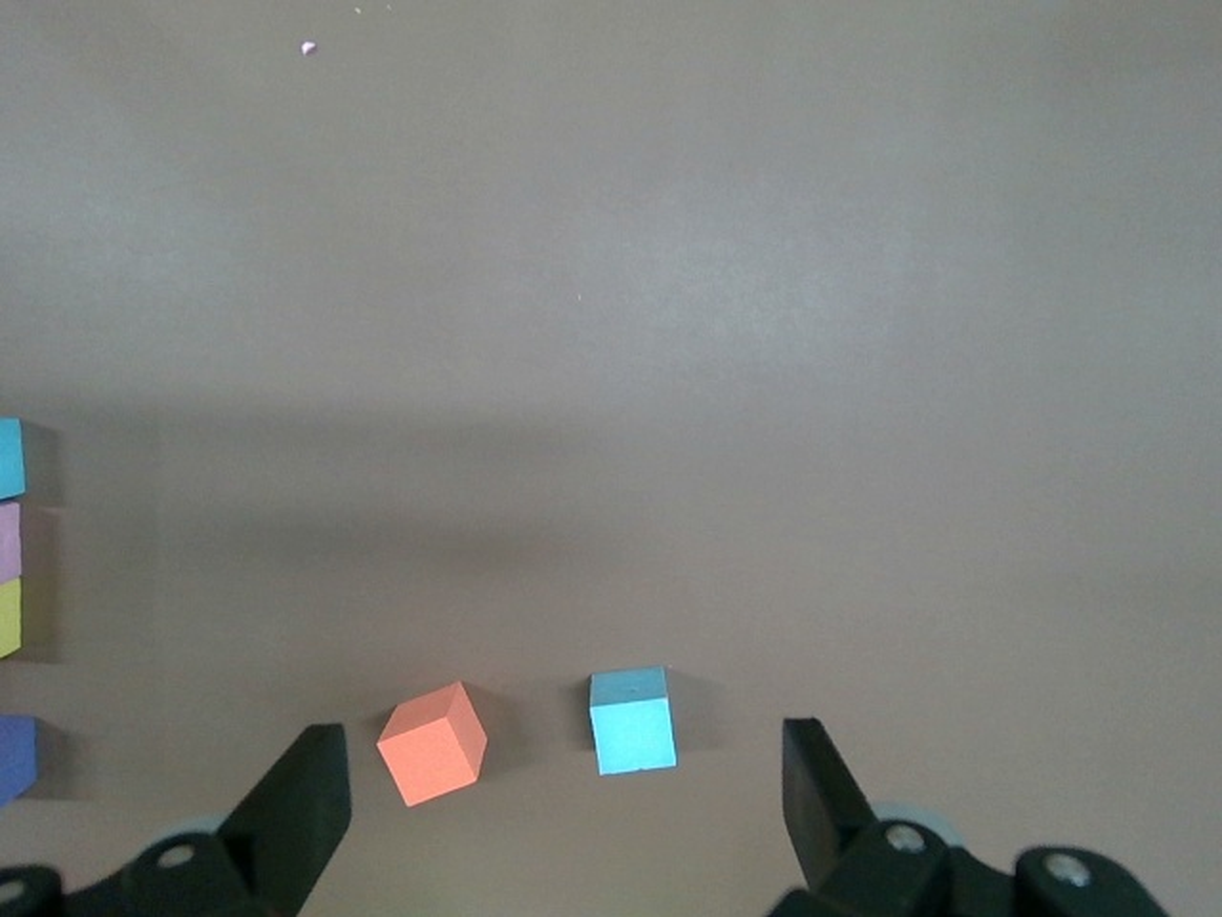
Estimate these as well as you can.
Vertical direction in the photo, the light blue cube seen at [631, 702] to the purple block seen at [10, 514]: up.
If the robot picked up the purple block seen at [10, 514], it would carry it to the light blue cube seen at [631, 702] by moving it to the right in the frame.
